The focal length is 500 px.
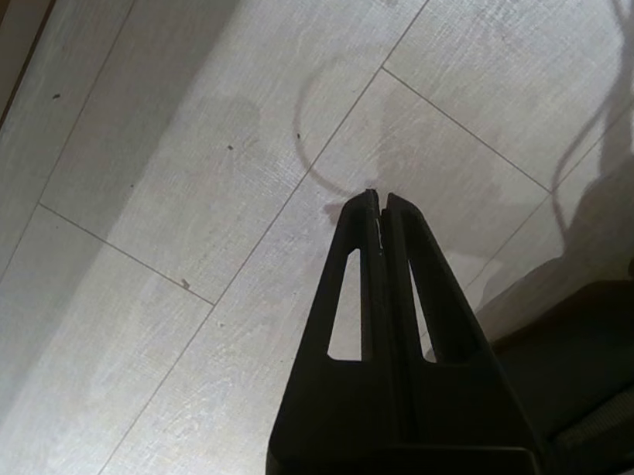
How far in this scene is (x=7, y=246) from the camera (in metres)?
0.51

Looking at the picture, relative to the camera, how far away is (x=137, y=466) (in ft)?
2.03

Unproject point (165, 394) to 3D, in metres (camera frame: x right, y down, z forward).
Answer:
(-0.171, 0.178, 0.577)

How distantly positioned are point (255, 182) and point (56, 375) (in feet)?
1.08

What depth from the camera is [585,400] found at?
32.5 centimetres

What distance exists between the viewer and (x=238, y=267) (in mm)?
507

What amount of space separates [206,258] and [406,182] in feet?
0.69

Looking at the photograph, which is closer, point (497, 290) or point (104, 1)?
point (104, 1)

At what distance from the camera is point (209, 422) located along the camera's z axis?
59.0 centimetres

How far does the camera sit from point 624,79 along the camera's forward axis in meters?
0.41

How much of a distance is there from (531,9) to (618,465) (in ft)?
1.10

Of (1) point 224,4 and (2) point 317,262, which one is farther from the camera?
(2) point 317,262

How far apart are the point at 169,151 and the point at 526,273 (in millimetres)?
363

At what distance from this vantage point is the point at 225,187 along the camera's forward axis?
473 mm

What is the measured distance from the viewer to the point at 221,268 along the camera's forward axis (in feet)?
1.67

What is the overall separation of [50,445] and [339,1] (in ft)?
1.94

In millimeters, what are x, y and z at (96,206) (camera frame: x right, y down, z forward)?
(-211, -29, 488)

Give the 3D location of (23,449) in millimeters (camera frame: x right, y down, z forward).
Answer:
(-352, 255, 615)

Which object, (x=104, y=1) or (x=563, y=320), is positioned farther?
(x=563, y=320)

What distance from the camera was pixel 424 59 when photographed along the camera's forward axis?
0.42 metres

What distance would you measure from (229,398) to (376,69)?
15.24 inches
